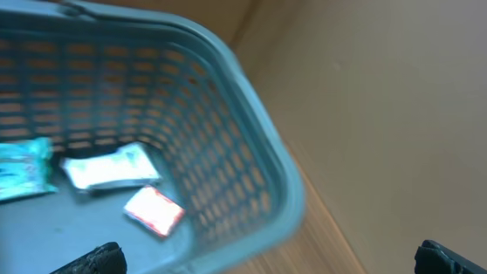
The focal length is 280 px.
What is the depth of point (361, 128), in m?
0.61
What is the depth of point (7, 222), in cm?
36.3
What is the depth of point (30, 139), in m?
0.38
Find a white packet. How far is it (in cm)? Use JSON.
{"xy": [106, 168], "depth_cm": 43.5}
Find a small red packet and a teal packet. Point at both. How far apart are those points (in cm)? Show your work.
Small red packet: at (154, 212), depth ≈ 44.3 cm
Teal packet: at (18, 170), depth ≈ 36.6 cm
Difference across the image ≈ 16.1 cm
Depth difference = 44.3 - 36.6 = 7.7 cm
Straight-line distance = √(difference across the image² + depth difference²) = √(16.1² + 7.7²) = 17.8 cm
